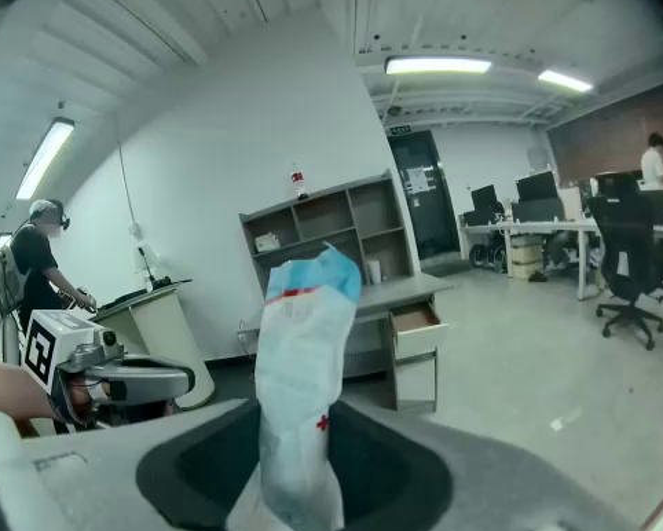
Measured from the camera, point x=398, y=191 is 1.241 meters away.
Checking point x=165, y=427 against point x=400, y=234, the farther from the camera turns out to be point x=400, y=234.
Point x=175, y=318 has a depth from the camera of 0.942 meters.
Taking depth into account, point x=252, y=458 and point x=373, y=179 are 1.220 meters apart.
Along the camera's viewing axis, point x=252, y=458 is 0.067 meters out.
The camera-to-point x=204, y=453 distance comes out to 0.044 meters.
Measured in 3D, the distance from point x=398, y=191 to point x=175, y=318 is 1.510 meters.
